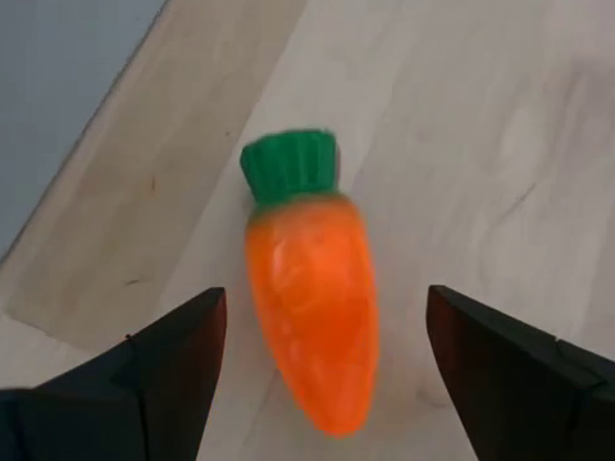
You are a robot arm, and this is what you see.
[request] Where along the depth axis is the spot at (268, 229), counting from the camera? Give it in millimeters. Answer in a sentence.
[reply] The z-distance from the camera to the spot at (268, 229) is 110 mm.
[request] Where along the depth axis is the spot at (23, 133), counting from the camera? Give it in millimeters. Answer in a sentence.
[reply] The z-distance from the camera to the spot at (23, 133) is 142 mm.
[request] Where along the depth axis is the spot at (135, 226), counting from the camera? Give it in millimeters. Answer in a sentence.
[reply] The z-distance from the camera to the spot at (135, 226) is 138 mm.
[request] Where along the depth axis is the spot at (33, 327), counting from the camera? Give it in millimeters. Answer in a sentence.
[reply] The z-distance from the camera to the spot at (33, 327) is 126 mm.
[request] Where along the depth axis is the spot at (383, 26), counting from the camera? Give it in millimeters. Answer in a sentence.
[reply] The z-distance from the camera to the spot at (383, 26) is 172 mm.
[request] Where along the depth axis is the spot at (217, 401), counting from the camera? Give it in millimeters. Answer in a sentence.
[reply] The z-distance from the camera to the spot at (217, 401) is 126 mm.
